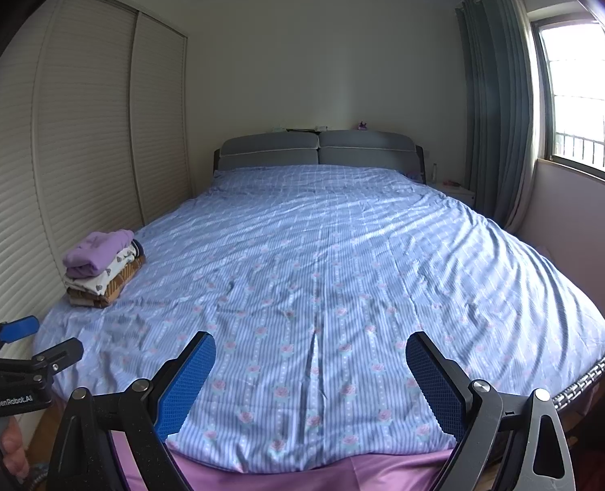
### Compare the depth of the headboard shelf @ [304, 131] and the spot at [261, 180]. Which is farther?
the headboard shelf @ [304, 131]

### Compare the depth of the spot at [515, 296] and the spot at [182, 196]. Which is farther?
the spot at [182, 196]

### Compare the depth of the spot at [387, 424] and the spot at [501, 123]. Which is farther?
the spot at [501, 123]

